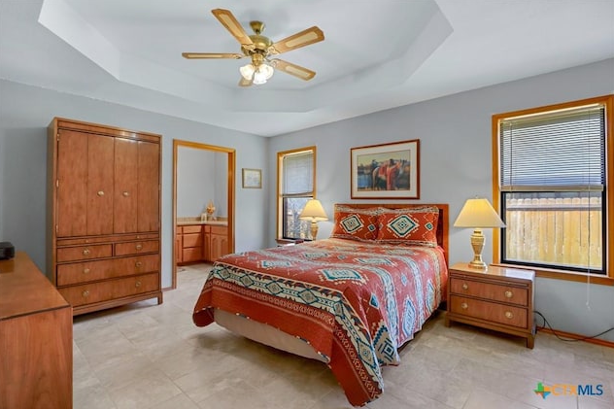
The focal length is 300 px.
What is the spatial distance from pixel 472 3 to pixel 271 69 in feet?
4.60

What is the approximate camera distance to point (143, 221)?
3352mm

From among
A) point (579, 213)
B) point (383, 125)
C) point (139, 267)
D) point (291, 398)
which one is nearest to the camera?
point (291, 398)

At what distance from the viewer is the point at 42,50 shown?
7.81ft

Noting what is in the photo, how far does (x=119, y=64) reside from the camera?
9.49 ft

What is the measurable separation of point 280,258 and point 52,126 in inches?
98.5

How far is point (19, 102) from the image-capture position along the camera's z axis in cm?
298

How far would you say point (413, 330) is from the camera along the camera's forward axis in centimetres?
232

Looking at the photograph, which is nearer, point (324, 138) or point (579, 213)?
point (579, 213)

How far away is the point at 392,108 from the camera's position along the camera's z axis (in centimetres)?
384

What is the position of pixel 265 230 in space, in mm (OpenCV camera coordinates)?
(-747, 473, 5436)

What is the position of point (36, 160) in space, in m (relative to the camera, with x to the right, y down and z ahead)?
(-2.76, -0.45, 3.06)

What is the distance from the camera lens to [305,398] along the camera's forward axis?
1782mm

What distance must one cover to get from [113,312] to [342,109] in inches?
139

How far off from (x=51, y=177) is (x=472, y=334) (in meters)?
4.20

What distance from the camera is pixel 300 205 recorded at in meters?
5.06

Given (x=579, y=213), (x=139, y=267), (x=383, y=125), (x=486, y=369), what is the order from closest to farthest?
1. (x=486, y=369)
2. (x=579, y=213)
3. (x=139, y=267)
4. (x=383, y=125)

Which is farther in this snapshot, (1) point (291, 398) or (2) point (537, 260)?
(2) point (537, 260)

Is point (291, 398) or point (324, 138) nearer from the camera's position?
point (291, 398)

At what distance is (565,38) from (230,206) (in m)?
4.36

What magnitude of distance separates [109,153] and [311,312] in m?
2.68

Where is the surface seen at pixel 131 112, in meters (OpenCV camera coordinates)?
(-2.18, -1.15, 3.72)

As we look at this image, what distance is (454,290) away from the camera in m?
2.79
